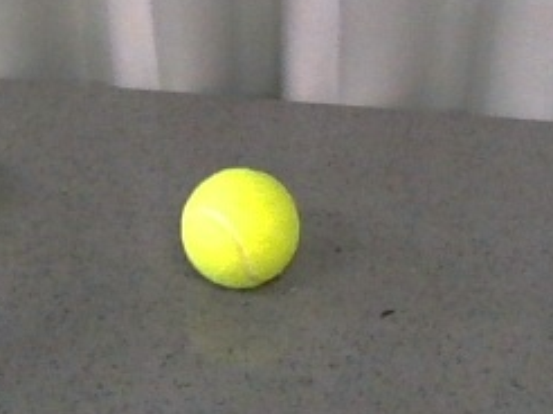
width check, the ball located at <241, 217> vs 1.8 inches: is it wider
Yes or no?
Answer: Yes
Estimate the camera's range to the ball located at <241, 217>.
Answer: 19.7 inches
